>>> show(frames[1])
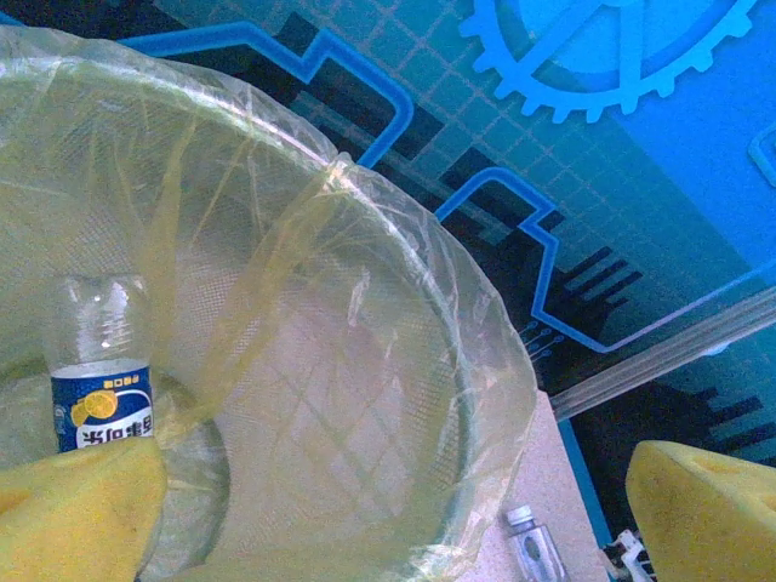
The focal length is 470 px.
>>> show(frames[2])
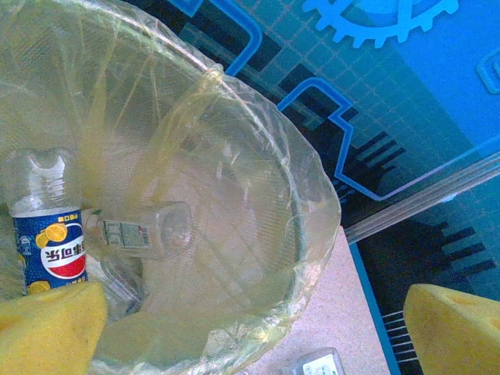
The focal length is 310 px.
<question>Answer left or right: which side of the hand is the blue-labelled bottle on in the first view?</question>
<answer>left</answer>
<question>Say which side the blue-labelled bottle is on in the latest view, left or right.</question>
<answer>left</answer>
